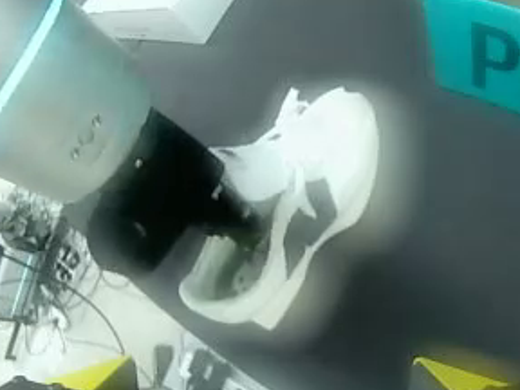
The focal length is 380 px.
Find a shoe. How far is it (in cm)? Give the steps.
Position in the image: (309, 172)
Endpoints: (254, 320), (311, 103)
Span in pixels = √((311 - 254)² + (320 - 103)²) = 224 px
Actual span ≈ 23.4 cm
Distance = focal length · actual span / span in pixels = 380 · 23.4 / 224 = 39.7 cm
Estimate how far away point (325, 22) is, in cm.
49.3
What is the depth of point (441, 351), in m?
0.34
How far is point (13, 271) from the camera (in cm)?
168.5
